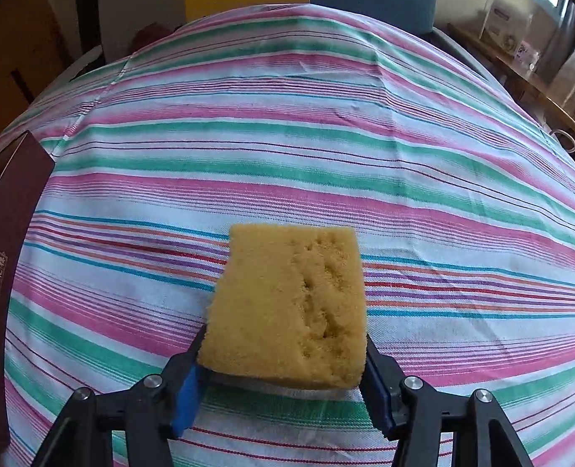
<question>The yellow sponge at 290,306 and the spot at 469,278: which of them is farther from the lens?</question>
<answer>the spot at 469,278</answer>
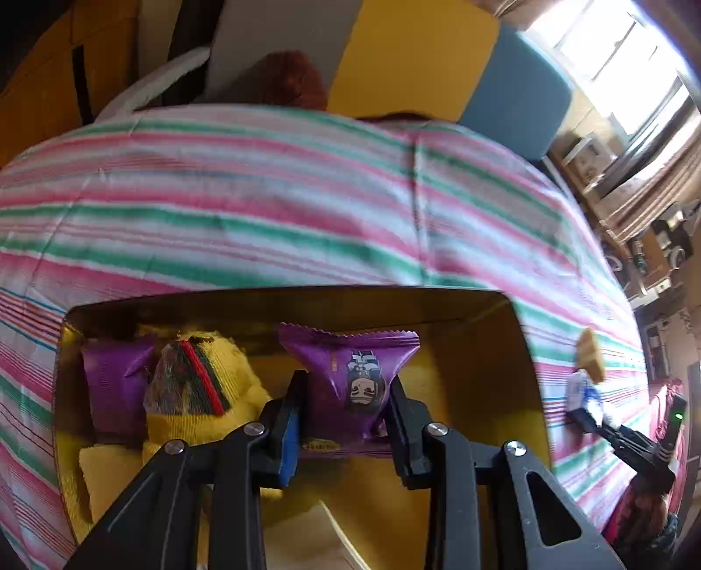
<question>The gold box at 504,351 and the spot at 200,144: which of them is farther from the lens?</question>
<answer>the spot at 200,144</answer>
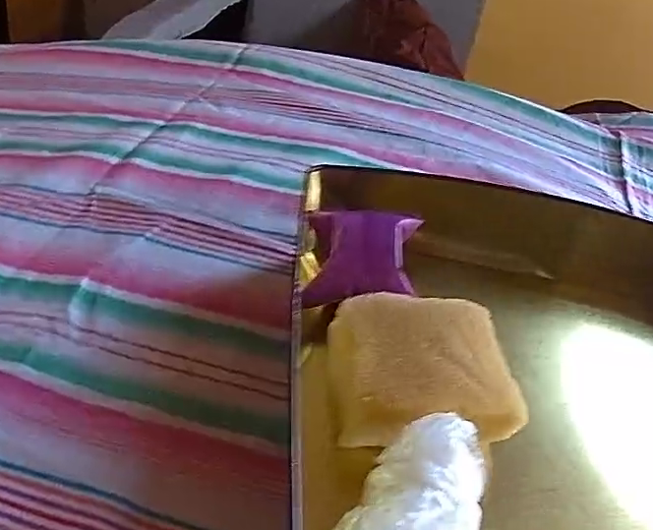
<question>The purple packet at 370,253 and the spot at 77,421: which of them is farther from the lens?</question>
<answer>the purple packet at 370,253</answer>
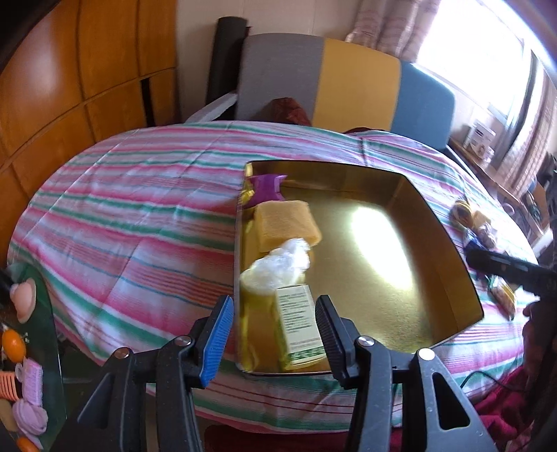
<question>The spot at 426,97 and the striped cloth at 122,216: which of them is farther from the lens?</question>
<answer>the spot at 426,97</answer>
